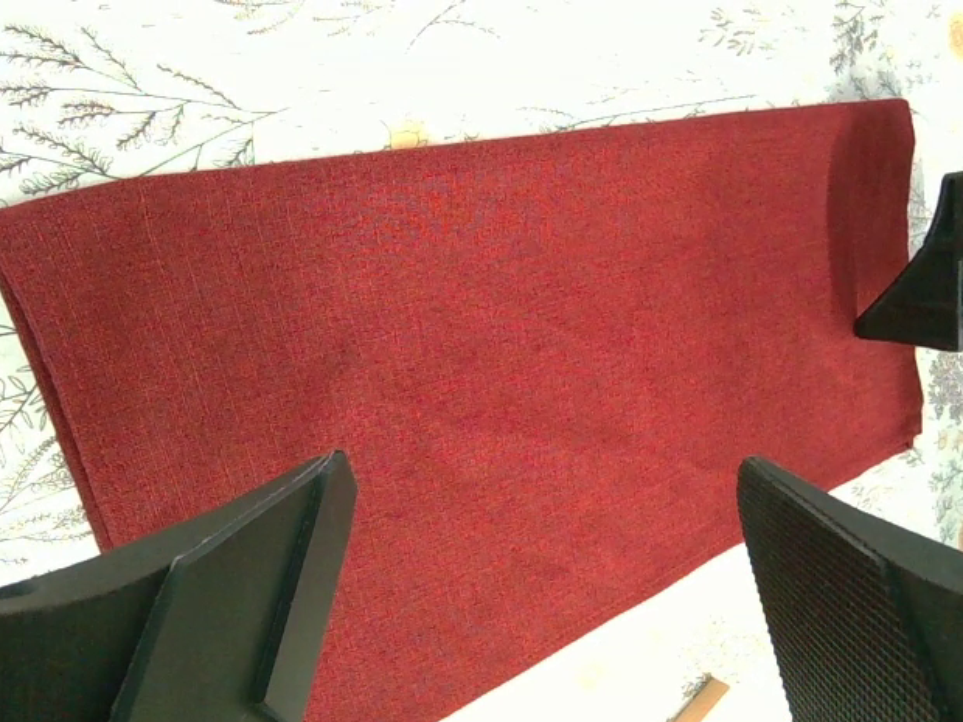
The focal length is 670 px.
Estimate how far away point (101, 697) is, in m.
0.067
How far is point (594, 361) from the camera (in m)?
0.332
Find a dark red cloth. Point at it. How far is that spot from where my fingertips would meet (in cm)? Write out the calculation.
Where the fingertips would meet: pixel (540, 464), depth: about 14.9 cm
Dark red cloth: pixel (535, 317), depth: about 31.1 cm
Ahead = object depth - fingertip depth = 31.1 - 14.9 = 16.2 cm
Right of the fingertips: about -0.5 cm
Down from the fingertips: about -4.8 cm
Straight-line distance = sqrt(ahead^2 + right^2 + down^2) = sqrt(16.2^2 + (-0.5)^2 + (-4.8)^2) = 16.9 cm
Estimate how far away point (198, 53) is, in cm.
23.0
